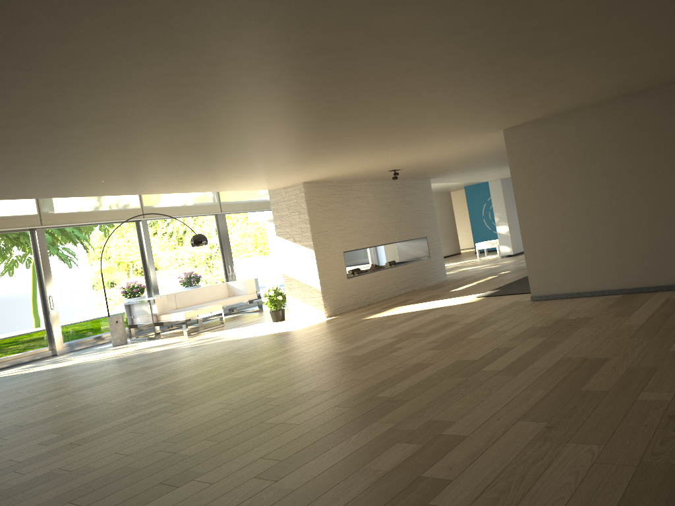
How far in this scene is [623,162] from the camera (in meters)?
5.84

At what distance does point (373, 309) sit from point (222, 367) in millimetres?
3183

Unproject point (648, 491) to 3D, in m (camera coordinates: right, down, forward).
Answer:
(1.02, 0.81, 1.92)

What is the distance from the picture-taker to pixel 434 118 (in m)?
5.21

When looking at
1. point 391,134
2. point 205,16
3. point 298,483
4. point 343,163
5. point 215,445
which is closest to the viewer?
point 205,16

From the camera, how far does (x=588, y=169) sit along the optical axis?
19.8 feet

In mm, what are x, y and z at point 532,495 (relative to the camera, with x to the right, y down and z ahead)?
(677, 869, 2033)

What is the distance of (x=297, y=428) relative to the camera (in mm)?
3275

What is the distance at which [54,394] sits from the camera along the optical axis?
5.76 metres

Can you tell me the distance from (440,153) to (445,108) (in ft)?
9.47

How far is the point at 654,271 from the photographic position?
5768 millimetres

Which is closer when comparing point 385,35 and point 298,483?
point 298,483

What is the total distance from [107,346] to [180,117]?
6933mm

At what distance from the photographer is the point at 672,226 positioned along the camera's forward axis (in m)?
5.63

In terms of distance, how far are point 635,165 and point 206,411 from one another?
15.2ft

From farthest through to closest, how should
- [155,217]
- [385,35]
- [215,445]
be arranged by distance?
[155,217] → [215,445] → [385,35]

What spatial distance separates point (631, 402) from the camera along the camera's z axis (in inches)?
109

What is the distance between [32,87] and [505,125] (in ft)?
15.8

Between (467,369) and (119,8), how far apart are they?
3014 millimetres

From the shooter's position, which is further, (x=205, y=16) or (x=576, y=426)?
(x=576, y=426)

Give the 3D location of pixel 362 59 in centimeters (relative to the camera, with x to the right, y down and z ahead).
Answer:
(14, -102, 319)

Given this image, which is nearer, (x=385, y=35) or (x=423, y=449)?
(x=423, y=449)

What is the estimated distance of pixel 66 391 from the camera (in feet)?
19.3
